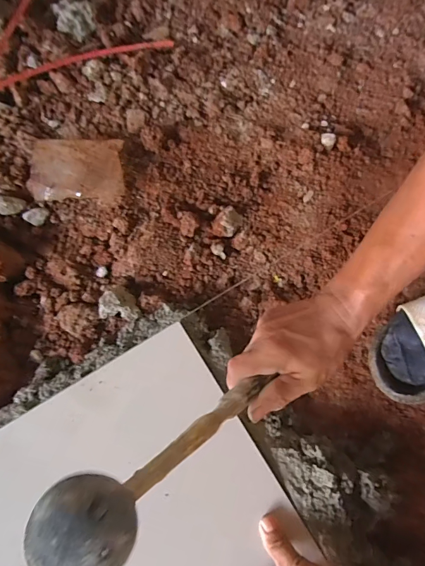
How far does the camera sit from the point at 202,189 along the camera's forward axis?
56.0 centimetres

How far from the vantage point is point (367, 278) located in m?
0.304

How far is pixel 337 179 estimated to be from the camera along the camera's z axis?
0.553 metres

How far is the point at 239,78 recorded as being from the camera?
24.96 inches

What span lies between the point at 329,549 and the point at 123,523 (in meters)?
0.272

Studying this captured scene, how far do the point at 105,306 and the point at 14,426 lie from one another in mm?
169

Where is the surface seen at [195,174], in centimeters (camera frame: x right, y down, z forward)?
(-2.6, -16.8, 57.2)

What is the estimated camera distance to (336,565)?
1.205ft

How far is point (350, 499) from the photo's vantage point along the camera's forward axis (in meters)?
0.403

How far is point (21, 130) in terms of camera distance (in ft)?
1.896

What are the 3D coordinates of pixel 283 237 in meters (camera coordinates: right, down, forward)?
(0.103, -0.067, 0.536)

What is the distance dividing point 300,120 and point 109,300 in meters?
0.419

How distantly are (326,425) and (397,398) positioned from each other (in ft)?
0.293

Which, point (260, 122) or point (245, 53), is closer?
point (260, 122)

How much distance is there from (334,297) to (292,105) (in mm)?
428

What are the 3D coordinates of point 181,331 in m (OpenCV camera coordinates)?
(-0.039, 0.061, 0.456)

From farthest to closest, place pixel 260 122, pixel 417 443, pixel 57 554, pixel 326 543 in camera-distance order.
pixel 260 122 → pixel 417 443 → pixel 326 543 → pixel 57 554

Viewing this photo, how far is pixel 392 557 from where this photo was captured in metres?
0.397

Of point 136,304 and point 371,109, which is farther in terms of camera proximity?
point 371,109

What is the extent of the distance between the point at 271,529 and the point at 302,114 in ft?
1.915

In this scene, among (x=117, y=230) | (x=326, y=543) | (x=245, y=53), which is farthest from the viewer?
(x=245, y=53)

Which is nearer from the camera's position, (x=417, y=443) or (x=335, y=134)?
(x=417, y=443)

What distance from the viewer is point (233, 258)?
1.754 feet
